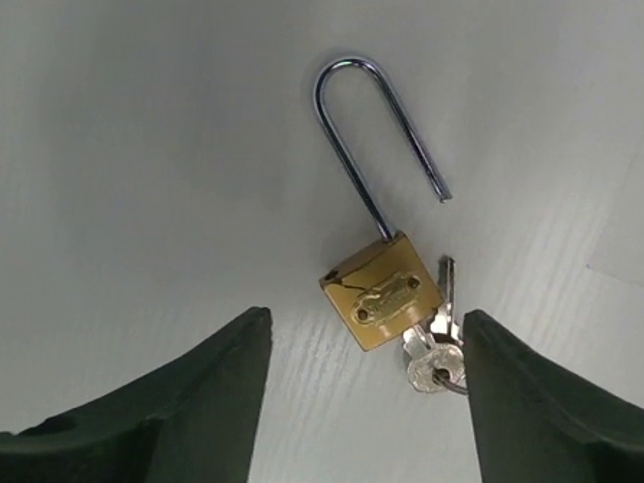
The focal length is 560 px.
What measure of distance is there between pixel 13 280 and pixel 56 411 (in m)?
0.04

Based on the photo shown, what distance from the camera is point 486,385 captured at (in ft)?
0.43

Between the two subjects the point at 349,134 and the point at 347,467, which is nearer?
the point at 349,134

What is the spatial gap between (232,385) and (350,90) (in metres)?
0.09

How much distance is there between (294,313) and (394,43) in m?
0.09

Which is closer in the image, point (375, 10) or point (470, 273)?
point (375, 10)

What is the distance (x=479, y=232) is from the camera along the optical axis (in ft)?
0.57

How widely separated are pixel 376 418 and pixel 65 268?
109mm

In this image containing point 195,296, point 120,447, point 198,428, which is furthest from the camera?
point 195,296

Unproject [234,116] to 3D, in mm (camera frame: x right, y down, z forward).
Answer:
(-24, -35, 162)

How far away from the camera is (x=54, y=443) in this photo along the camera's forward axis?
2.78 inches

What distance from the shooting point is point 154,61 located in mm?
157

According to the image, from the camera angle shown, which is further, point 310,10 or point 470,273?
point 470,273

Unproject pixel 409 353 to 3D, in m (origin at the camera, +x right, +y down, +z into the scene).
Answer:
(0.029, 0.037, 0.183)

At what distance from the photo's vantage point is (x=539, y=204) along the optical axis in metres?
0.17

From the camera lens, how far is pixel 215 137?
0.535 feet

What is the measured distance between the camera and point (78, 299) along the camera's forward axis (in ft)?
0.57

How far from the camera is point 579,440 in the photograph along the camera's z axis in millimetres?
70

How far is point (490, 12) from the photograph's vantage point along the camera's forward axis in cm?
15.6

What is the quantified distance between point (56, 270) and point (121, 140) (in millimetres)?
44

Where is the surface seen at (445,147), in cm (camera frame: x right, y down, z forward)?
(3.7, -2.8, 16.6)

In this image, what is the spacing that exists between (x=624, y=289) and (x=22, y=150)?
190 mm

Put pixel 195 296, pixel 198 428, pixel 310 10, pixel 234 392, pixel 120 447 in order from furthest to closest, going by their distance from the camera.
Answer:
1. pixel 195 296
2. pixel 310 10
3. pixel 234 392
4. pixel 198 428
5. pixel 120 447
